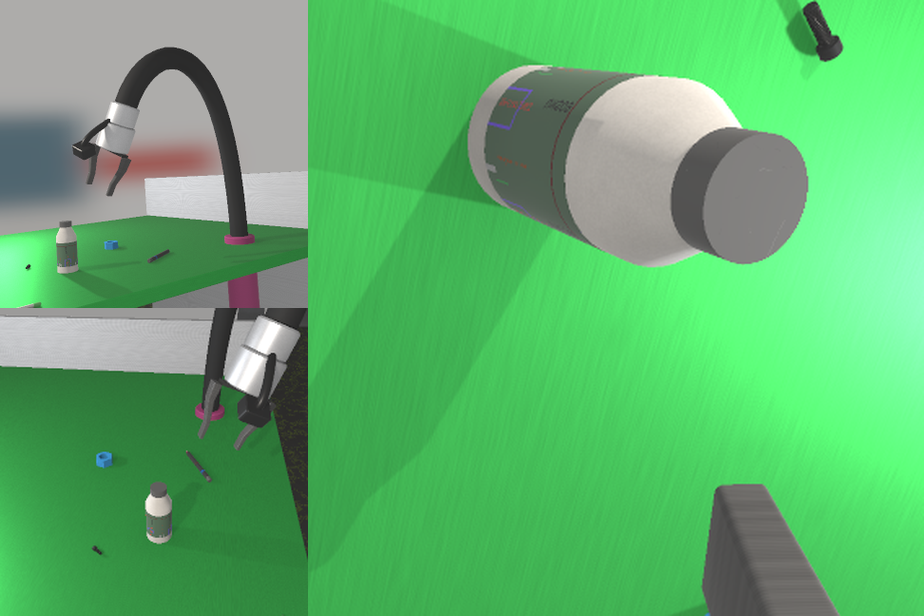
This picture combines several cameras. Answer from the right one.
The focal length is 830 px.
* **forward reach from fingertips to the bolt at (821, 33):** 26.6 cm
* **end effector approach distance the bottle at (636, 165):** 12.8 cm
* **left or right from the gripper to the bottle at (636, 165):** Right
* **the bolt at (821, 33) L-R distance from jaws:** Right: 13.2 cm
